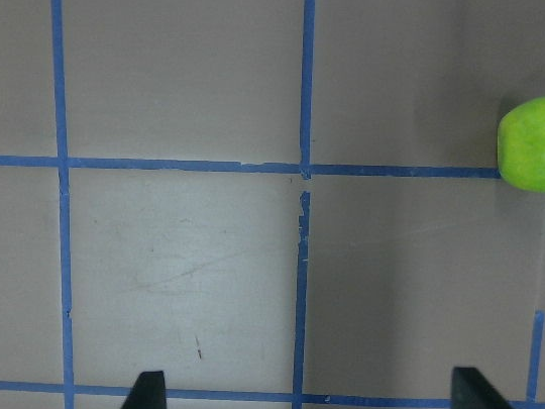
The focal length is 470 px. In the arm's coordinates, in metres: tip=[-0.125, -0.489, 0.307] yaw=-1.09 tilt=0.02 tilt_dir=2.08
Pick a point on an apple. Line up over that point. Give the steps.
Apple: at (543, 133)
Going straight down, the gripper lands at: (289, 233)
Gap right in the image ≈ 0.209 m
Gap up in the image ≈ 0.089 m
Image right, in the arm's axes = (cos(yaw), sin(yaw)) = (cos(-1.09), sin(-1.09)) = (0.462, -0.887)
Image up, in the arm's axes = (-sin(yaw), cos(yaw)) = (0.887, 0.462)
Move = gap right * image right + gap up * image up = 0.209 * (0.462, -0.887) + 0.089 * (0.887, 0.462) = (0.176, -0.144) m
New position = tip + move = (-0.125, -0.489) + (0.176, -0.144) = (0.051, -0.633) m
Length of the move = sqrt(0.176^2 + (-0.144)^2) = 0.227 m
Already lined up (within 0.02 m)? 0.227 >= 0.02, so no
